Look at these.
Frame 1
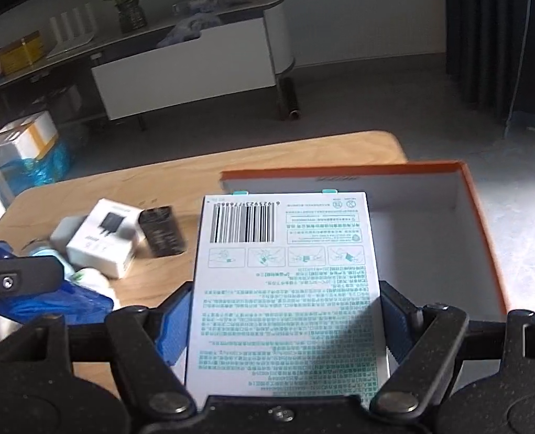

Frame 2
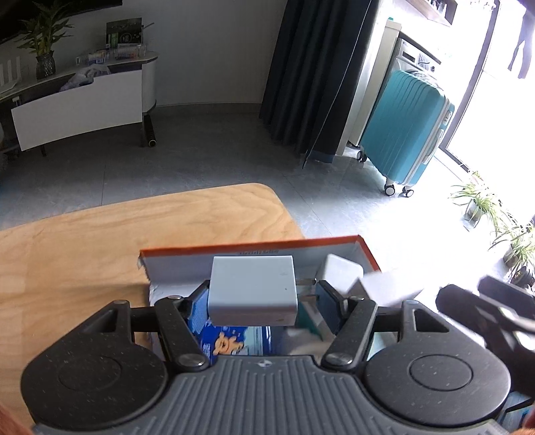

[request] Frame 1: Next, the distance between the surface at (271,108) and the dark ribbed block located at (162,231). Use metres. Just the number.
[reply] 1.22
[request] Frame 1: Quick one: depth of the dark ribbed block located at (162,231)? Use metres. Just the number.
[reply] 0.35
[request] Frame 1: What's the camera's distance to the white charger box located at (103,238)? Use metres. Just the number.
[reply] 0.36
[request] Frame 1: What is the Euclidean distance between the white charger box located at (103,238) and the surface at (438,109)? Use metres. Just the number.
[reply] 1.26
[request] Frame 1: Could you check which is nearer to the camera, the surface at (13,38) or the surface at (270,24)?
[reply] surface at (270,24)
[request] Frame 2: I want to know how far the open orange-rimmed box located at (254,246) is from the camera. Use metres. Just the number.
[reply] 0.23
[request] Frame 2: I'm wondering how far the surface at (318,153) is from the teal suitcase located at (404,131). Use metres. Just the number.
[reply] 0.46
